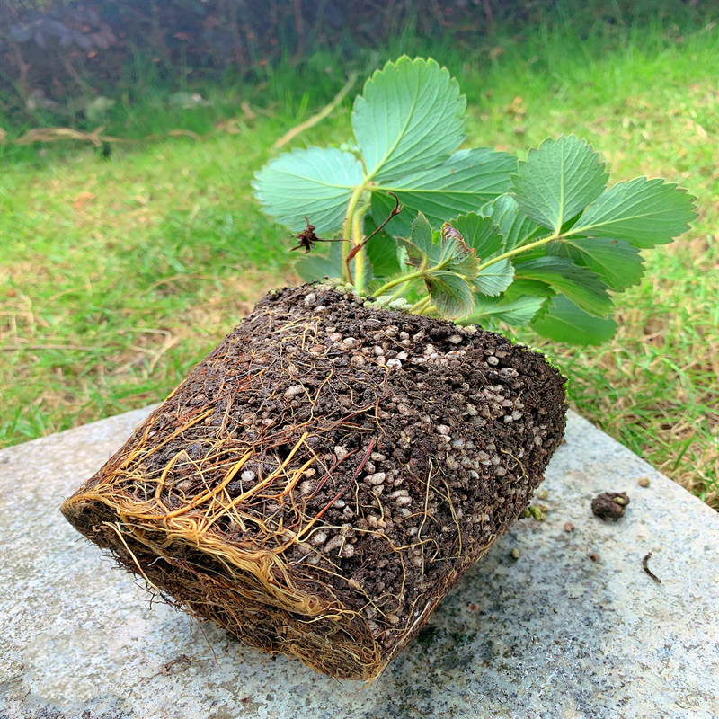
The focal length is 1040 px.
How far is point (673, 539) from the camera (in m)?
0.301
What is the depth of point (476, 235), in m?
0.278
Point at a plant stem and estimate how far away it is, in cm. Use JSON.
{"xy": [350, 227], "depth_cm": 29.8}
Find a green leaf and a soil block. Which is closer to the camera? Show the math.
Green leaf: pixel (446, 187), depth: about 29.7 cm
Soil block: pixel (327, 475), depth: about 23.9 cm
Comparison: 23.9 < 29.7
Answer: soil block
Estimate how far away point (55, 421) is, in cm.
40.8
